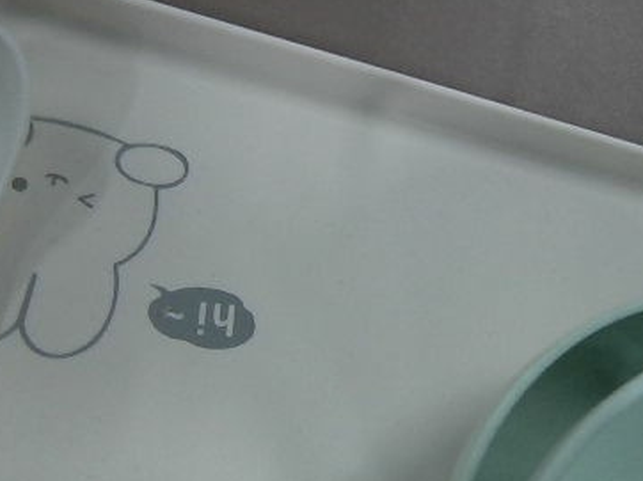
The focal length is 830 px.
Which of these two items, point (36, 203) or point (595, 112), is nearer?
point (36, 203)

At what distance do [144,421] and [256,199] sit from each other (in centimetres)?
6.7

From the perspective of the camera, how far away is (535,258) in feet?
0.808

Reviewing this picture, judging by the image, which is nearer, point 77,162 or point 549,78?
point 77,162

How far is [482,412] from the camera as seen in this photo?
0.237 meters

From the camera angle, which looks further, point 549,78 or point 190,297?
point 549,78

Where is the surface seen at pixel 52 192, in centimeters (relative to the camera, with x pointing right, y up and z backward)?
(-7.2, 1.3, -23.1)

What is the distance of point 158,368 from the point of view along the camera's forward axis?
228 mm

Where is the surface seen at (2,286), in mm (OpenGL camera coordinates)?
(-82, -12, -226)

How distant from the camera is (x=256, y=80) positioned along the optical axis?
24.3cm

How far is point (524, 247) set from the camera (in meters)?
0.246

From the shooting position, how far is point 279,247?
237mm

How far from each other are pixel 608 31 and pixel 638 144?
3.9 cm

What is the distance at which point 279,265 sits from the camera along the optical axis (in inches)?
9.30

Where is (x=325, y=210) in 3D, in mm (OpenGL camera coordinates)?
(1, 9, -240)

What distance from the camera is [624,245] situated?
0.821ft

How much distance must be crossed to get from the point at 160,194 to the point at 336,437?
83 mm

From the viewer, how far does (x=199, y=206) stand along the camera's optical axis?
9.28 inches

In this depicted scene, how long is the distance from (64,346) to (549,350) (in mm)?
136

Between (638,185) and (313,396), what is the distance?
12.1 cm

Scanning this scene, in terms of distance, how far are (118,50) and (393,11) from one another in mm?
82
